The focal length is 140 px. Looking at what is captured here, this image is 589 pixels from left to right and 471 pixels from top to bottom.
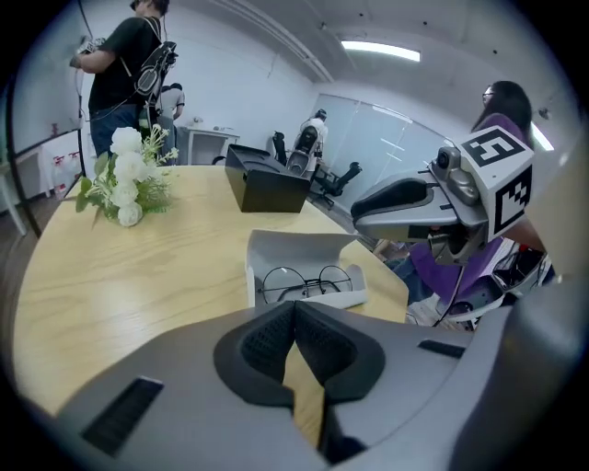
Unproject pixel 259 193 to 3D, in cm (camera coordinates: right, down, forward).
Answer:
(-6.7, -7.7, 25.0)

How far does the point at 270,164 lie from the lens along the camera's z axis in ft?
1.099

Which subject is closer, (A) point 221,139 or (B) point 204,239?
(B) point 204,239

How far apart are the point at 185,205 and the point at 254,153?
27.2cm

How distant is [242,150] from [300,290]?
16.23 inches

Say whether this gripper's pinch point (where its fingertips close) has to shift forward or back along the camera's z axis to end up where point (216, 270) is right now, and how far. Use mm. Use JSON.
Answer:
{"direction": "forward", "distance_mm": 44}

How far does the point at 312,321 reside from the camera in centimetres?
8.2

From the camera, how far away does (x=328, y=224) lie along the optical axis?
36.0 cm

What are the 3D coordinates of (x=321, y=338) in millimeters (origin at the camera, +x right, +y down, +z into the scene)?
(16, 61, 71)

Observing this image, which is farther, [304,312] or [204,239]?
[204,239]

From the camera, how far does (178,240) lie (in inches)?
6.29

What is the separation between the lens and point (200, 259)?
0.155 m

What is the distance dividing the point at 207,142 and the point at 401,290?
309.1cm

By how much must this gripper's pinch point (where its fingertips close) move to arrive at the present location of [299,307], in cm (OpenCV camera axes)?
(-0.4, 0.2, -1.2)

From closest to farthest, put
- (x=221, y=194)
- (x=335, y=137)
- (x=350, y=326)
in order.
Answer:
1. (x=350, y=326)
2. (x=221, y=194)
3. (x=335, y=137)

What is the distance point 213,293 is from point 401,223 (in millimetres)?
205

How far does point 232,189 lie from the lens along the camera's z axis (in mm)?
309

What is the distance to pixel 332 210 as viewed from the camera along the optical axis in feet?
9.820

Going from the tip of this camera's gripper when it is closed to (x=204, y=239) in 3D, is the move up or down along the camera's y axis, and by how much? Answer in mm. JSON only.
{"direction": "up", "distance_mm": 46}

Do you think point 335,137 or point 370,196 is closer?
point 370,196

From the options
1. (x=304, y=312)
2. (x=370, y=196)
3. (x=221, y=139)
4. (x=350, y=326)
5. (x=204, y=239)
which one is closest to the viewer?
(x=350, y=326)

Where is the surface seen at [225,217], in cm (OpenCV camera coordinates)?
(-12.2, -3.0, 23.2)

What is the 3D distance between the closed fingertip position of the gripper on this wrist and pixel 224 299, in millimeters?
88

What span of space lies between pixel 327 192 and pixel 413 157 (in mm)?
2051

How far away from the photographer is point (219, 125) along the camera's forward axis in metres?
2.115

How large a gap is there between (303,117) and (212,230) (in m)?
4.378

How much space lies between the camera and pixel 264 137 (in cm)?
295.0
